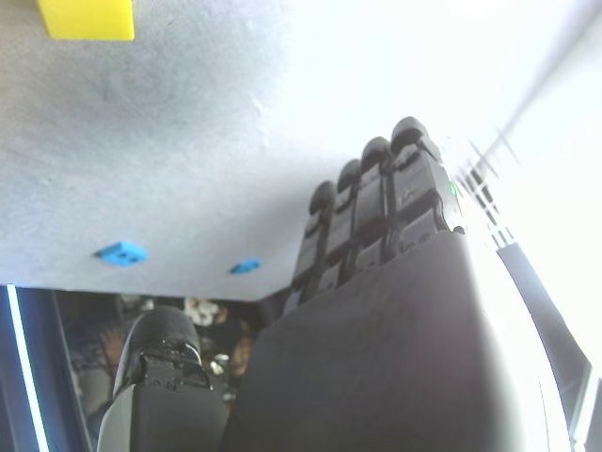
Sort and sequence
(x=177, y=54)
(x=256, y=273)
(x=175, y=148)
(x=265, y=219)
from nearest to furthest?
(x=177, y=54), (x=175, y=148), (x=265, y=219), (x=256, y=273)

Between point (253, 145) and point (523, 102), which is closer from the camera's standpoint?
point (253, 145)

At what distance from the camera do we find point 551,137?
47.7 cm

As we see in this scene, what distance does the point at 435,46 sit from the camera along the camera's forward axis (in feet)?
0.81

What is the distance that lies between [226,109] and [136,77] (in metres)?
0.06

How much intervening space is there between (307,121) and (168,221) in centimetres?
16.5

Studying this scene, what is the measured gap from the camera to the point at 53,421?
1.473 feet

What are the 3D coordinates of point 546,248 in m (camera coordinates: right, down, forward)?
(0.420, 0.014, 0.576)

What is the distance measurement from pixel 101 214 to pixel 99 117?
0.341ft

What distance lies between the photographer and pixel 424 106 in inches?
12.93

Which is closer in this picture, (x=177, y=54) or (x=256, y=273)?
(x=177, y=54)

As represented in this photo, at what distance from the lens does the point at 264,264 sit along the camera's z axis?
0.62 m

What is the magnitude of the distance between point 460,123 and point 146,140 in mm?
385

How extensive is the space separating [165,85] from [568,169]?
563 mm

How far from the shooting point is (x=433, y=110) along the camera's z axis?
1.141 feet

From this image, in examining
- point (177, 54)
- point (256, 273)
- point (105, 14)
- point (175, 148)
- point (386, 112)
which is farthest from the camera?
point (256, 273)

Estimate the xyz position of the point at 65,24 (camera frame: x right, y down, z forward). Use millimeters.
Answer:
(-92, -77, 107)

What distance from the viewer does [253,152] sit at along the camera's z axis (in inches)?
10.22

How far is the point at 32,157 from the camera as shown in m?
0.17

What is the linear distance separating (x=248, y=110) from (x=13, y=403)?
52.4cm

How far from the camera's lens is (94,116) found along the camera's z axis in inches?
6.43

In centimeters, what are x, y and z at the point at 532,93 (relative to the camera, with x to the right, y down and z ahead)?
(31.0, -21.6, 45.1)
